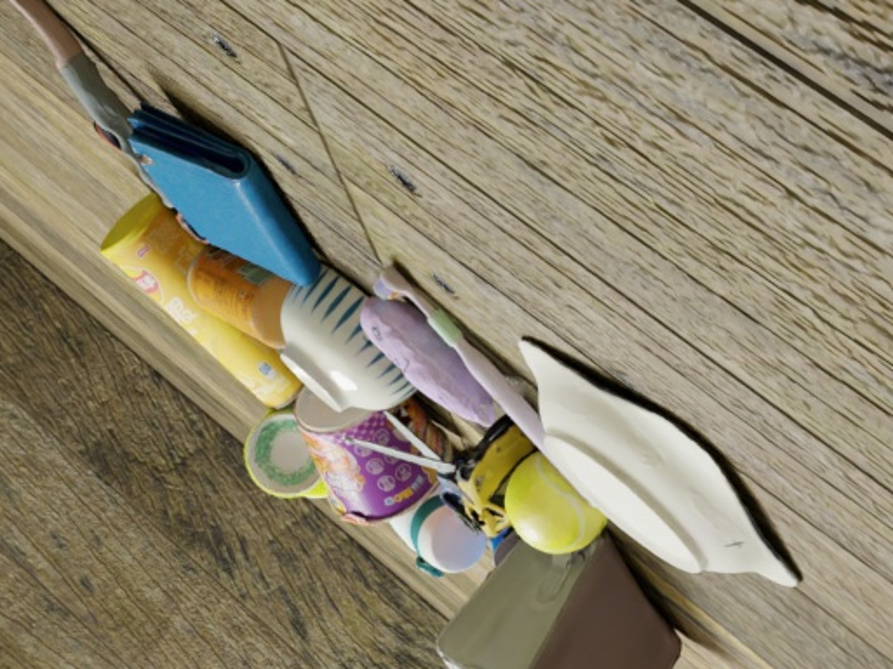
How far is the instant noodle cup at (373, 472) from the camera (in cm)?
126.6
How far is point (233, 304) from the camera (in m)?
1.215
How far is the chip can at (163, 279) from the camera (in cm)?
142.0
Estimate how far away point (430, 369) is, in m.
0.968
